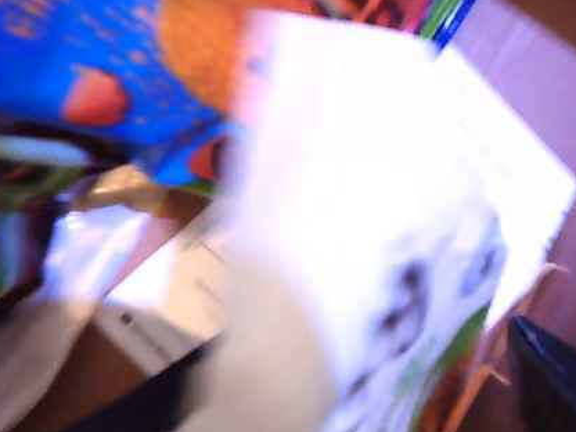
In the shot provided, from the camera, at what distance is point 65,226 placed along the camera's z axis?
166 mm

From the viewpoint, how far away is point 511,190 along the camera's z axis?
0.176m

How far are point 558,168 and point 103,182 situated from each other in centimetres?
12.7

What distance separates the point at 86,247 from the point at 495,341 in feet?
0.383

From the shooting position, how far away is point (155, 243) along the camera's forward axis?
16.8 centimetres

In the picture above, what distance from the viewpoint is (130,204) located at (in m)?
0.166

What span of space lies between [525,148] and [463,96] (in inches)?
0.96

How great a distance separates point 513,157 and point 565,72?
29mm

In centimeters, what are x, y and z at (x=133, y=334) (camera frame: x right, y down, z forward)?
(-4.0, 3.1, 17.0)

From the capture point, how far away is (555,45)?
0.567 feet

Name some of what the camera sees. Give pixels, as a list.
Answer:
- blurred white-green bag (374, 279)

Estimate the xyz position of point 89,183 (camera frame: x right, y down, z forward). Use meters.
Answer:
(-0.050, -0.008, 0.165)

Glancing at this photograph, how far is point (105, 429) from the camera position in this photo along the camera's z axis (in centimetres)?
9.2

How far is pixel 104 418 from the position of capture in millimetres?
95

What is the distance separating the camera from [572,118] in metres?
0.176
